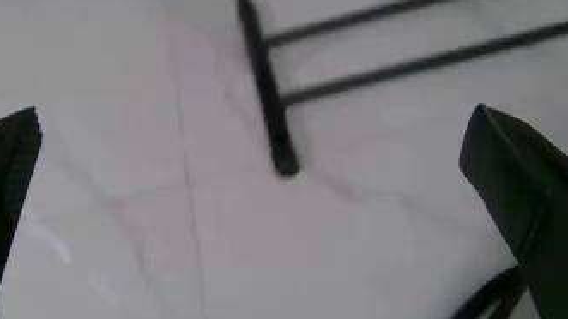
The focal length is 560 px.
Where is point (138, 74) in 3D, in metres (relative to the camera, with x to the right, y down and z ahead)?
(-0.279, -0.162, 1.038)

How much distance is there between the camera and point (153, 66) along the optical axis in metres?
1.05

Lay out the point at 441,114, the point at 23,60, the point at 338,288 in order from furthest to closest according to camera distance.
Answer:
the point at 23,60
the point at 441,114
the point at 338,288

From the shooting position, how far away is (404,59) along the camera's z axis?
3.204ft

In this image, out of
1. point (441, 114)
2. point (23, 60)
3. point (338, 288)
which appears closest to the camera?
point (338, 288)

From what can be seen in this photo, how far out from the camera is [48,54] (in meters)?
1.10

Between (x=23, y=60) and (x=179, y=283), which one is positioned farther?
(x=23, y=60)

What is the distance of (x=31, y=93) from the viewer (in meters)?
1.05

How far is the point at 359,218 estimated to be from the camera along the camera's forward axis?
83.6 centimetres

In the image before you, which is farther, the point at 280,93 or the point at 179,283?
the point at 280,93

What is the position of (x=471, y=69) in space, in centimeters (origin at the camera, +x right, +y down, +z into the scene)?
(29.8, -14.7, 94.7)

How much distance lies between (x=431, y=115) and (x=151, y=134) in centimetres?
46.3

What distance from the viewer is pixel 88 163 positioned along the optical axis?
3.102 ft

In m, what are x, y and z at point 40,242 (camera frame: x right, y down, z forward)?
(-0.398, 0.137, 0.874)

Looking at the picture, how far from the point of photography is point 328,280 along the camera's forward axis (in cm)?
79.4

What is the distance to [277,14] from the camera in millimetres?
1075

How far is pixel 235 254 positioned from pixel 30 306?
0.33 meters

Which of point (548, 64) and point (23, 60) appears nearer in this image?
point (548, 64)

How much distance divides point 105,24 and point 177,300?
623mm

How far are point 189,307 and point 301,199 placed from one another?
0.23m

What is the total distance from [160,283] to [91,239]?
146 millimetres

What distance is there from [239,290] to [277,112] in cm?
29.2

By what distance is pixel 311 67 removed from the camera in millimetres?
992
